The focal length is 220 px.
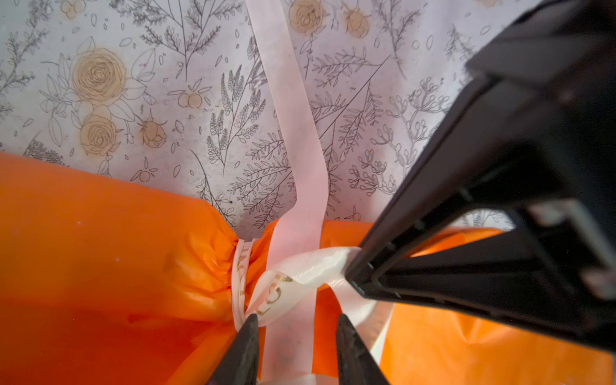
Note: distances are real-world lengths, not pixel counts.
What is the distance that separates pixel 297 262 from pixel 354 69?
146mm

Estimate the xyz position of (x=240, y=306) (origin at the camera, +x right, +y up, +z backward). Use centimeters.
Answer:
(-2.9, -4.9, -10.8)

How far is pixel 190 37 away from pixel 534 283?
0.744 ft

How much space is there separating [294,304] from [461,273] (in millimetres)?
68

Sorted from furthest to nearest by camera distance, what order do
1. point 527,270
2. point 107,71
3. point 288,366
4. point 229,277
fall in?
1. point 107,71
2. point 229,277
3. point 288,366
4. point 527,270

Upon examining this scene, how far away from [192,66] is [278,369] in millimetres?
191

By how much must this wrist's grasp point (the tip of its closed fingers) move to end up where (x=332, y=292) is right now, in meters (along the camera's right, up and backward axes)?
(0.017, 0.010, -0.008)

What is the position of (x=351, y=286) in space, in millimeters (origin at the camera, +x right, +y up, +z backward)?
(24, -35, -95)

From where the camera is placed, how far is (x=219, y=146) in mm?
161

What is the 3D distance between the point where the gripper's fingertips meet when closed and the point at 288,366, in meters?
0.018

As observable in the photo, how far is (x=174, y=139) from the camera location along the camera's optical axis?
0.160m

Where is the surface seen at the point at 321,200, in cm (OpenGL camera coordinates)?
(1.7, 0.1, -15.9)

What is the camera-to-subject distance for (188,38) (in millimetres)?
161

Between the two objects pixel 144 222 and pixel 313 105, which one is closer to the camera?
pixel 144 222

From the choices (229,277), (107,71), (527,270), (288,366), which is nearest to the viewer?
(527,270)

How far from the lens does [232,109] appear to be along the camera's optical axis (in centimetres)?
16.1

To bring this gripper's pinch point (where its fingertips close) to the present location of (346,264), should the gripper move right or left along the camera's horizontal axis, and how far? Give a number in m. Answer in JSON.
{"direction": "right", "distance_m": 0.022}

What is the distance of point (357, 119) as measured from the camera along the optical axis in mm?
164

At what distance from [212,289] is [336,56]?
172mm

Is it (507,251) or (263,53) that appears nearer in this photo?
(507,251)

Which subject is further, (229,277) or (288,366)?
(229,277)

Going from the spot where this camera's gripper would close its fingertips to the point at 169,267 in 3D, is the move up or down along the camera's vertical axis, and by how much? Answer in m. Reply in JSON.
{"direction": "up", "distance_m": 0.022}

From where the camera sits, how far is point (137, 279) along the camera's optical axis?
96 millimetres

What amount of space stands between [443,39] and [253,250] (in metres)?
0.204

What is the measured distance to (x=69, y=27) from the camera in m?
0.159

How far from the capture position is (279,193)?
0.530 feet

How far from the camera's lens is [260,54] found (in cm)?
16.3
